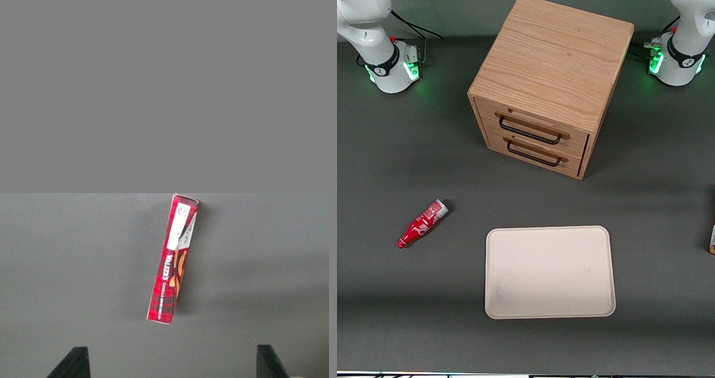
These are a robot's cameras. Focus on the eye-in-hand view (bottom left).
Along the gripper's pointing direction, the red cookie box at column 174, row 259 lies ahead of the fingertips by 34.2 cm.
